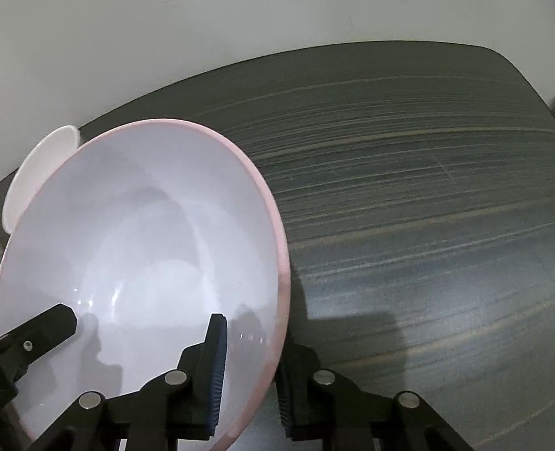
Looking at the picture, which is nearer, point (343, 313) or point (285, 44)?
point (343, 313)

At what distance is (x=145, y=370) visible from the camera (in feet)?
0.41

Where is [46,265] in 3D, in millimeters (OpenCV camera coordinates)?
(-126, 19, 117)

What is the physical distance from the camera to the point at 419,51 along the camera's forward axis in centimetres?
24.6

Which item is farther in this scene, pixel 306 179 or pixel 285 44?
pixel 285 44

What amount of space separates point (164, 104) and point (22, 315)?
0.25 meters

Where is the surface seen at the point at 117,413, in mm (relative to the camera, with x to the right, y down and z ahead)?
(-41, 49, 53)

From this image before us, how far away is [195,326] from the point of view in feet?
0.44

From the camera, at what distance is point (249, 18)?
0.23 metres

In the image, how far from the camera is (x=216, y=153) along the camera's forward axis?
0.10 meters

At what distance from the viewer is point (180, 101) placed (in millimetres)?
268

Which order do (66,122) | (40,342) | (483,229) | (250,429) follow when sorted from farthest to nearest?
(66,122), (483,229), (250,429), (40,342)

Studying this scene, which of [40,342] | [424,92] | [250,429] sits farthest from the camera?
[424,92]

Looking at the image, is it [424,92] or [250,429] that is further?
[424,92]

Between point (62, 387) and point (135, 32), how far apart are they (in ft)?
1.03

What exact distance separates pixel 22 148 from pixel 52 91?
0.439 feet

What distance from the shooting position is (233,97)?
25.1 centimetres

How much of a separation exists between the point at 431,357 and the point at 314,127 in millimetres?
179

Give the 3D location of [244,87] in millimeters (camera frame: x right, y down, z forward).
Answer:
(-29, -136, 255)

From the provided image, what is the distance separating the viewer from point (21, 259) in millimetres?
104

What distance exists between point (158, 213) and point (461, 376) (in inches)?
7.38

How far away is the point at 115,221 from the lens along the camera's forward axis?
13.5 centimetres

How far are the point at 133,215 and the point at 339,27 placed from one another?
0.28m
